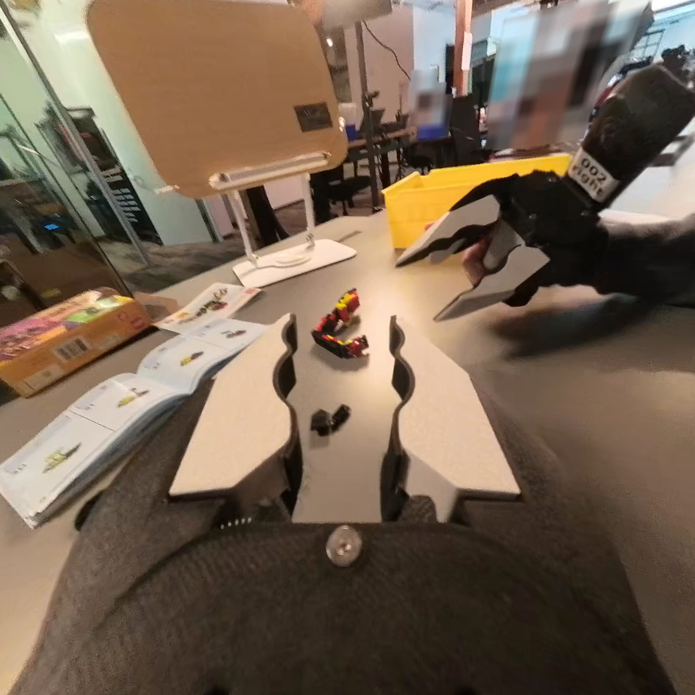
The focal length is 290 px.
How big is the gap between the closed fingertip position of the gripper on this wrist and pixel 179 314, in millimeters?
402

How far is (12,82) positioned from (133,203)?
147.2cm

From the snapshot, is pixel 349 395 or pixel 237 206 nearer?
pixel 349 395

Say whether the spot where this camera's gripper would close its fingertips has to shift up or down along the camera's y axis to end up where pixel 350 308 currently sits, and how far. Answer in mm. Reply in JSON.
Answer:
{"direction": "up", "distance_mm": 33}

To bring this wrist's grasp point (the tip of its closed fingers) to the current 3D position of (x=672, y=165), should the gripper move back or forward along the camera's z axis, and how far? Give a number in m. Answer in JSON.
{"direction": "forward", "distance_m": 0.690}

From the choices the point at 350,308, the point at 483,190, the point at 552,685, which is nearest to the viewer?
the point at 552,685

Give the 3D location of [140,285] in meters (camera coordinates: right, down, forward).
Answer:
(-2.141, -0.639, 3.018)

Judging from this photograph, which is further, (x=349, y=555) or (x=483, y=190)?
(x=483, y=190)

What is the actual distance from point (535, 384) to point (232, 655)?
0.874ft

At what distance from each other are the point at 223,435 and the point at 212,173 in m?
0.497

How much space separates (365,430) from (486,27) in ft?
25.142

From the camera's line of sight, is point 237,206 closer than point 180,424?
No

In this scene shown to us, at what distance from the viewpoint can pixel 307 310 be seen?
1.345 ft

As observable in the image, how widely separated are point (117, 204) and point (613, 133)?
4170mm

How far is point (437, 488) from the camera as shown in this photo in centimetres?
6.5

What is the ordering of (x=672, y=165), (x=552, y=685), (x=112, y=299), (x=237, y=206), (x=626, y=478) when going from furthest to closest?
1. (x=672, y=165)
2. (x=237, y=206)
3. (x=112, y=299)
4. (x=626, y=478)
5. (x=552, y=685)

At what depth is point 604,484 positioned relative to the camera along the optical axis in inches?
6.79

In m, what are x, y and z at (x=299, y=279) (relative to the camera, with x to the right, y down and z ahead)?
(-0.083, -0.118, 0.509)

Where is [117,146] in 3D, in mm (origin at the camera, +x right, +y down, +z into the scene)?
(-2865, -2504, 3638)

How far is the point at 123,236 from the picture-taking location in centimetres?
443.1

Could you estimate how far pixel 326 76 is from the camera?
52.0cm

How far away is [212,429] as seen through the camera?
0.248 ft

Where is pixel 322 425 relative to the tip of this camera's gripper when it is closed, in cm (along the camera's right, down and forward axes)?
(-2.0, 7.6, 7.6)

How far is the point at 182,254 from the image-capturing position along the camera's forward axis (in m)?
3.852

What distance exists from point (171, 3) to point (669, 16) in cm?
624.3

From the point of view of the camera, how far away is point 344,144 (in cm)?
55.3

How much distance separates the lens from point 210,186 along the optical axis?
0.443 m
